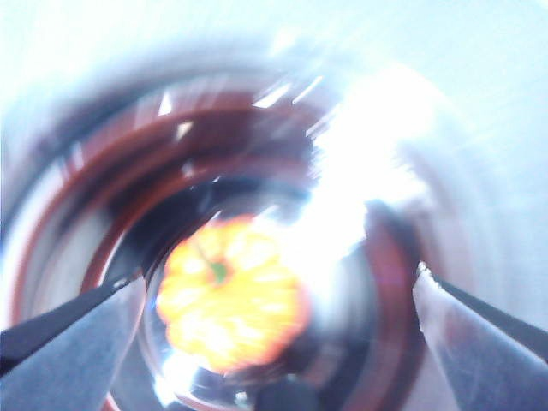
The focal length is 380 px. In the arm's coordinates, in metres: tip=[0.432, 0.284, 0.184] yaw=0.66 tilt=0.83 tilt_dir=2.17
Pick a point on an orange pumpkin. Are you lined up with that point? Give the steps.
Orange pumpkin: at (229, 296)
Spot straight below the gripper: (270, 312)
Error right in the picture ≈ -0.021 m
Error up in the picture ≈ 0.006 m
Picture right, in the arm's axes = (cos(yaw), sin(yaw)) = (cos(0.66), sin(0.66)) = (0.790, 0.613)
Picture up, in the arm's axes = (-sin(yaw), cos(yaw)) = (-0.613, 0.790)
Move = error right × picture right + error up × picture up = -0.021 × (0.790, 0.613) + 0.006 × (-0.613, 0.790) = (-0.020, -0.008) m
Goal = tip + move = (0.432, 0.284) + (-0.020, -0.008) = (0.412, 0.276) m
Distance to move = √((-0.020)² + (-0.008)²) = 0.022 m
Lined up (within 0.02 m)? 0.022 ≥ 0.02, so no
